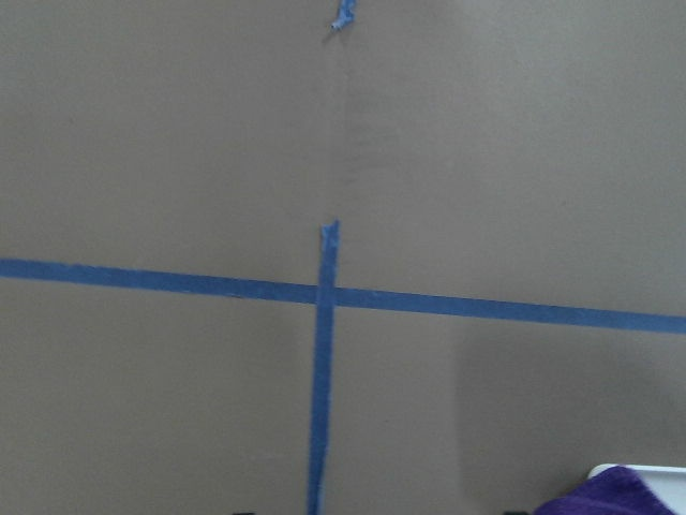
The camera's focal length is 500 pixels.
How far away does the spot at pixel <675, 60> sit from the point where this was shot?
Approximately 31.8 centimeters

How far does the spot at pixel <147, 483> sit from the spot at pixel <510, 63>?
Approximately 32.4 centimeters

i need the depth for the spot at pixel <367, 34>
Approximately 31.0 centimeters

